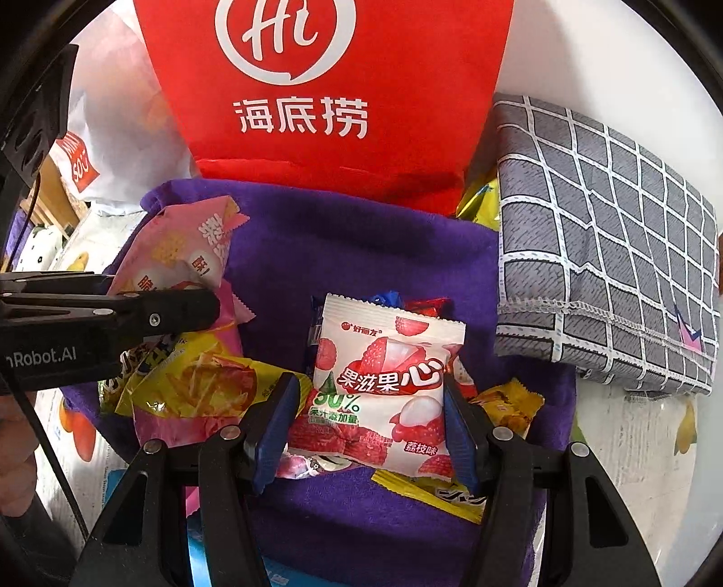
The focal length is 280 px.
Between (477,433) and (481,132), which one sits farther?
(481,132)

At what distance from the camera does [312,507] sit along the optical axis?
0.395 feet

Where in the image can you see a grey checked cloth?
(609, 249)

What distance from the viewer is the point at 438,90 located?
10.5 cm

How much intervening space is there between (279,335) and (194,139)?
176 mm

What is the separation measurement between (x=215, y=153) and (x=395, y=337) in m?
0.200

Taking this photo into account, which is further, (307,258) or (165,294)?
(307,258)

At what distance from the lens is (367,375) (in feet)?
0.363

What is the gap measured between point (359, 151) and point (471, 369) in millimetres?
146

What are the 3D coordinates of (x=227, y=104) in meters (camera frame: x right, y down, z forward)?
(-0.093, -0.135, 0.131)

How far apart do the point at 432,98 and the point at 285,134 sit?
3.78 inches

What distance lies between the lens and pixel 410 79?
0.102m

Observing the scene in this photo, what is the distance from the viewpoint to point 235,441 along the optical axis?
6.8 centimetres

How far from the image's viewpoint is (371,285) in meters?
0.177

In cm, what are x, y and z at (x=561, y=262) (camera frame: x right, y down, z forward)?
(10.7, -2.5, 12.4)

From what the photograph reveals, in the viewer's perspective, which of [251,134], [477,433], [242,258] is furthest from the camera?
[242,258]

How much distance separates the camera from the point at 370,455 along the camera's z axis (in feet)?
0.296

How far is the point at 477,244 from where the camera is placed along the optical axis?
6.35 inches
